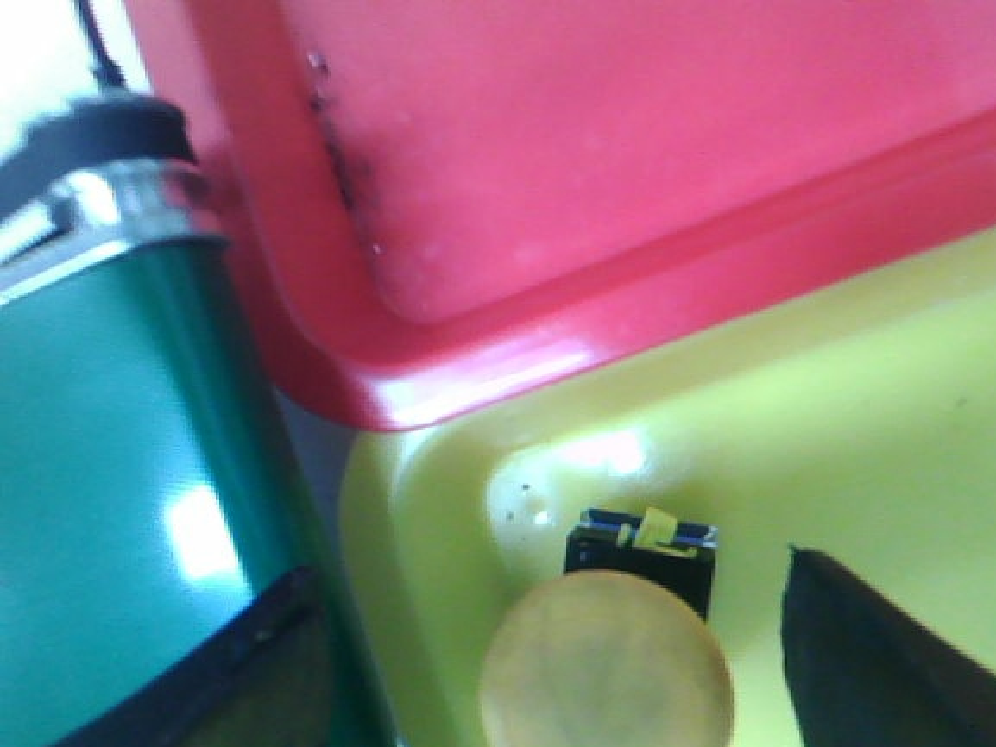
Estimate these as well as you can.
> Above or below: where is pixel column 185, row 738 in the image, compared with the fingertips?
below
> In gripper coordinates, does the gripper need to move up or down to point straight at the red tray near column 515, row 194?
up
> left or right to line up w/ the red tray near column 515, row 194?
left
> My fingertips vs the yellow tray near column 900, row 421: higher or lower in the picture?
lower
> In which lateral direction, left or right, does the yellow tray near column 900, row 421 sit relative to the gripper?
right
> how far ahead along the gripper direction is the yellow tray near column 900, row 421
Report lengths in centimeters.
7.7 centimetres
